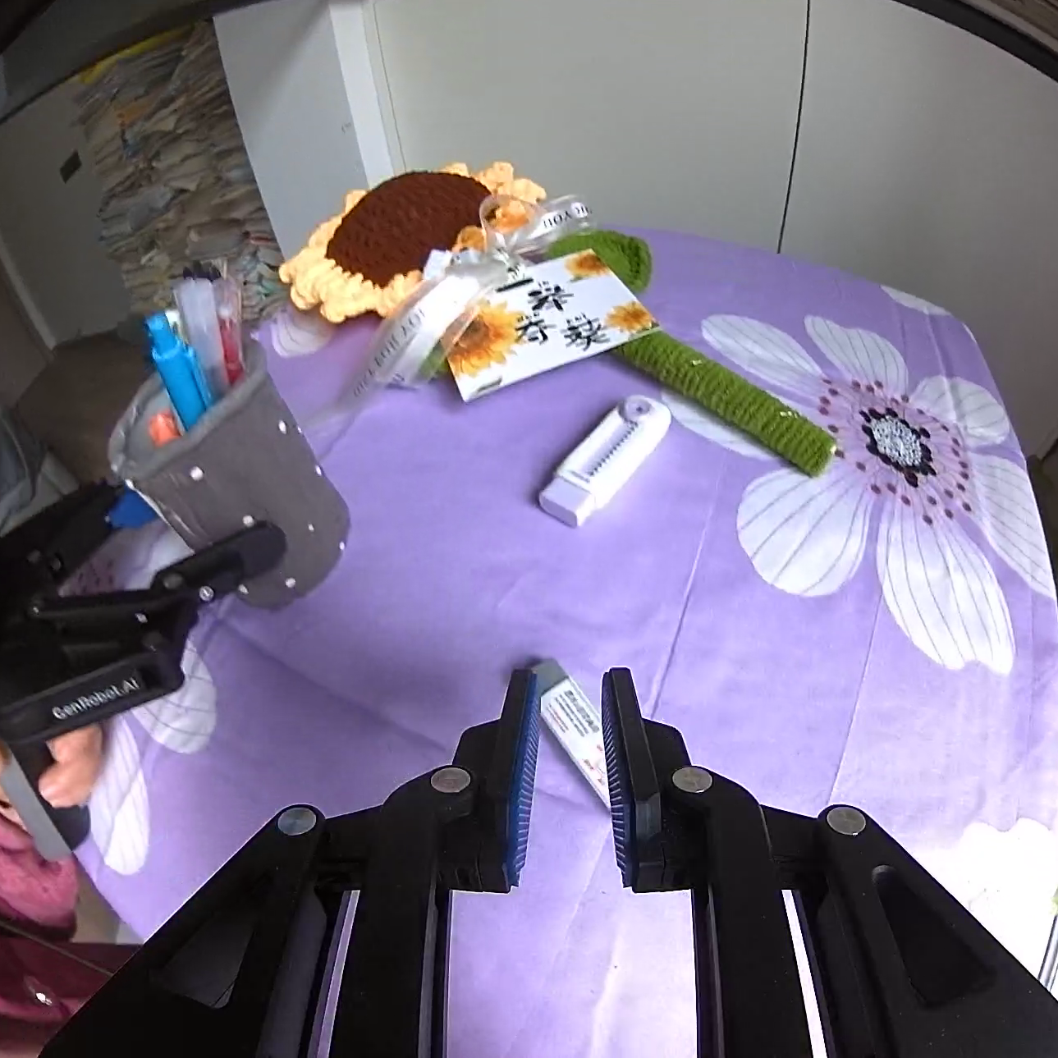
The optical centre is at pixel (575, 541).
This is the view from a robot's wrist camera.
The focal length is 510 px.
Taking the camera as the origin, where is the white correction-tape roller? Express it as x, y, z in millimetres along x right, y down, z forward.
(15, -39, 212)
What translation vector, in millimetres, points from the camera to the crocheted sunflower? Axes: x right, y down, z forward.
(-138, -195, 276)
